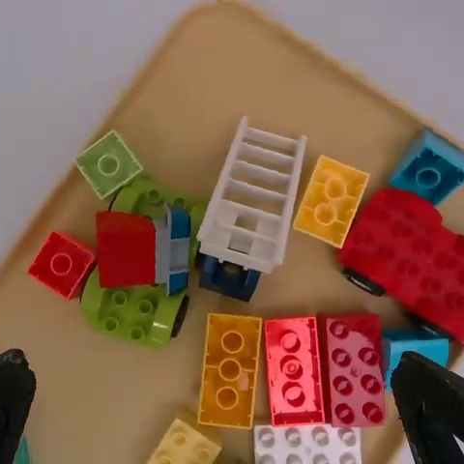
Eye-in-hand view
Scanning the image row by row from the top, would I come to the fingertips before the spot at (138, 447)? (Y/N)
Y
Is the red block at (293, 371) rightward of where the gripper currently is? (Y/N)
Y
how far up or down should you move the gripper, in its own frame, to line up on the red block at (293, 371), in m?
0.103 m down
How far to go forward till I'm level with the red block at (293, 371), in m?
0.100 m
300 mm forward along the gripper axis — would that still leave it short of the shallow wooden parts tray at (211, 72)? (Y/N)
N
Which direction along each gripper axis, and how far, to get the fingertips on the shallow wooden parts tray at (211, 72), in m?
0.001 m right, then 0.059 m up, then 0.208 m forward
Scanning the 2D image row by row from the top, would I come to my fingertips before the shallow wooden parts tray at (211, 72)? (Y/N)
N
